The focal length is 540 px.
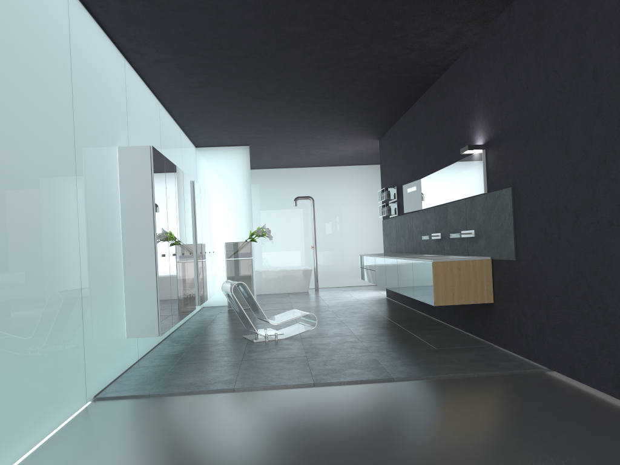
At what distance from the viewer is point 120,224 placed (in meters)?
6.16

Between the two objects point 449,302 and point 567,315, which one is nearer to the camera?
point 567,315

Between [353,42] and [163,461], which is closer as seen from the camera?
[163,461]

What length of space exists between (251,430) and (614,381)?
2861mm

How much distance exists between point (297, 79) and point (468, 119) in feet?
8.33

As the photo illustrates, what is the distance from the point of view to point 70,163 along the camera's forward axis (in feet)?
15.5

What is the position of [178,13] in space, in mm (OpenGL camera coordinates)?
(-1358, 2385, -5537)

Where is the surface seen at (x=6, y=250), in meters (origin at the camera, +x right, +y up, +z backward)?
(-1.99, -0.04, -3.53)

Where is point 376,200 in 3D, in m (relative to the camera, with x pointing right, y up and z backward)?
(2.08, 1.36, -16.82)

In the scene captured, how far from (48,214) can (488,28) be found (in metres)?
5.18

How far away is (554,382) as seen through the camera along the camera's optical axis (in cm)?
487

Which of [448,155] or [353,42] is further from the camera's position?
[448,155]

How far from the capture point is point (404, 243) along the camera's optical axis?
1078 cm

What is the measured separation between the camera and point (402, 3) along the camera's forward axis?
5.56 m

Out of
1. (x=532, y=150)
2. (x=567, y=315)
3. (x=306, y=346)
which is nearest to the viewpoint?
(x=567, y=315)

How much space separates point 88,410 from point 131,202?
2.46 meters

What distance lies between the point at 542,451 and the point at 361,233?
13.6 meters

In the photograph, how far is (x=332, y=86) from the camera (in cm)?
837

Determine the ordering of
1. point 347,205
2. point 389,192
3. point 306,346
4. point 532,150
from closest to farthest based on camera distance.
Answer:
1. point 532,150
2. point 306,346
3. point 389,192
4. point 347,205

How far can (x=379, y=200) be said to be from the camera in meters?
12.0

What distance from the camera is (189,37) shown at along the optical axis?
6191 millimetres

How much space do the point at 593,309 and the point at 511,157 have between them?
6.68 ft

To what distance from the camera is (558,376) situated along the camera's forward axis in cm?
505
